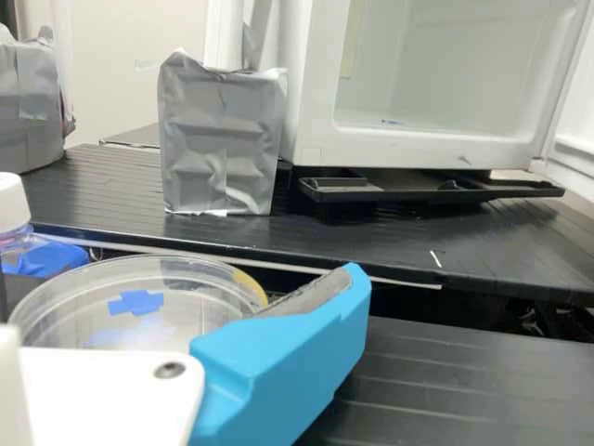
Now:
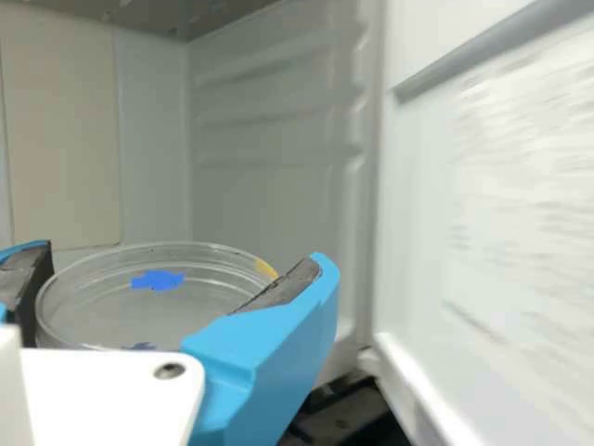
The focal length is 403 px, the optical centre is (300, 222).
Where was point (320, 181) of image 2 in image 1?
[533, 29]
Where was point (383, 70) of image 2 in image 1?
out of view
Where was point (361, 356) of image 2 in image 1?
[533, 162]
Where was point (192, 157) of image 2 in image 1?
[412, 18]
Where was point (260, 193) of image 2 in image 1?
[473, 44]
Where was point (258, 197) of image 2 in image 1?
[470, 47]
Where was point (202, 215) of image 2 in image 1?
[411, 66]
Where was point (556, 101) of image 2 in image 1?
out of view
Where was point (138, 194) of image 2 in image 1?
[369, 44]
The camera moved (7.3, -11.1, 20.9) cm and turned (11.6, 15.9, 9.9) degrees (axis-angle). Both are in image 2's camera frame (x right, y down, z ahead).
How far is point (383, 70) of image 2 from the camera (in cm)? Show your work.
Same point in image 1: out of view, so can't triangulate
Estimated depth ≈ 29.0 cm
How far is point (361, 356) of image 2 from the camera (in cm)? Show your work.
Same point in image 1: (533, 162)
Lens distortion: small
Corrected for the turn = (533, 162) rotated by (-11.6, -15.9, -9.9) degrees = (394, 221)
Disparity in y = 221 − 356 = -135 px
Pixels from centre = 221 − 222 = -1 px
Depth = (focal length × move down − pixels from centre × move ahead) / disparity = (403 × (-11.1) − (-1) × 20.9) / (-135) = (-4473.3 − (-20.9)) / (-135) = -4452.4 / (-135) = 33.0 cm
